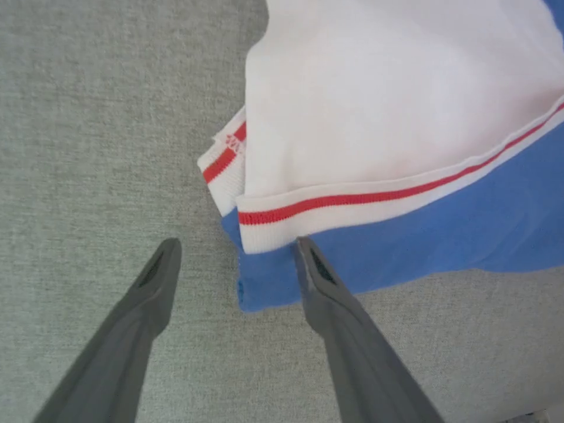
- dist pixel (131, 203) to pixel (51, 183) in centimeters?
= 2.9
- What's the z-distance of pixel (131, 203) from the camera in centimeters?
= 10.3
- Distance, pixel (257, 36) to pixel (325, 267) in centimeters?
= 9.2
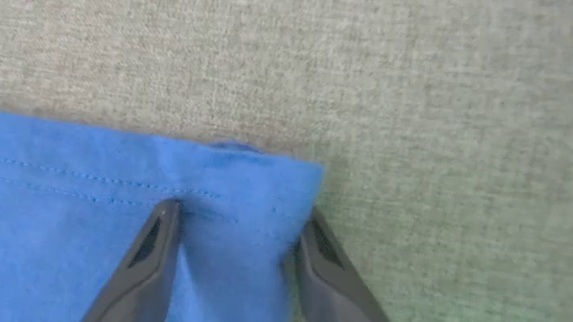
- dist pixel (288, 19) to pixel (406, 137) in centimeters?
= 4.6
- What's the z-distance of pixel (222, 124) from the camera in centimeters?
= 11.2
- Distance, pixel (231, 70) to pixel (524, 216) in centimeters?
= 8.3
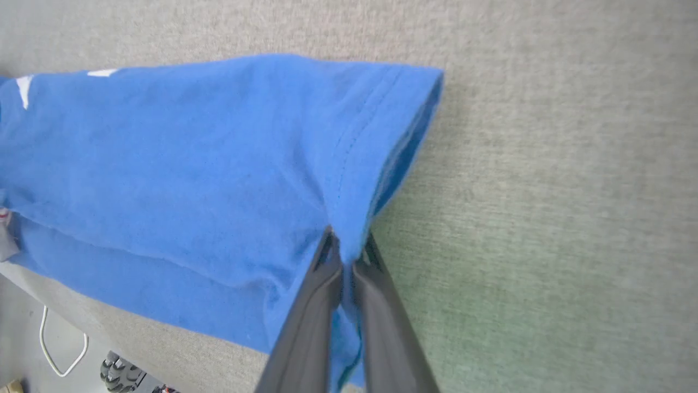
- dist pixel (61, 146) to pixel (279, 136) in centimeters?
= 17.4
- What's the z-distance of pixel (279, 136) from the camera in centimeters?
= 11.8
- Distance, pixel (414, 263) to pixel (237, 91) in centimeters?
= 11.4
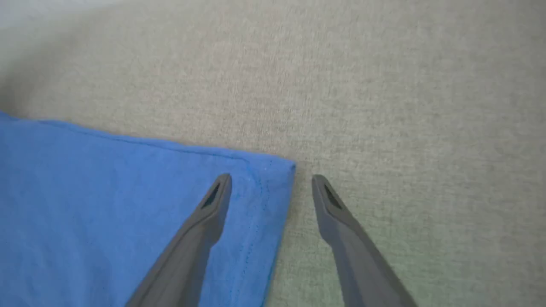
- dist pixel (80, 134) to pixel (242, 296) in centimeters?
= 17.6
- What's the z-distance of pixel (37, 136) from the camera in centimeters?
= 17.6
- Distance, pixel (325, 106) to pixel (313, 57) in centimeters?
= 4.2
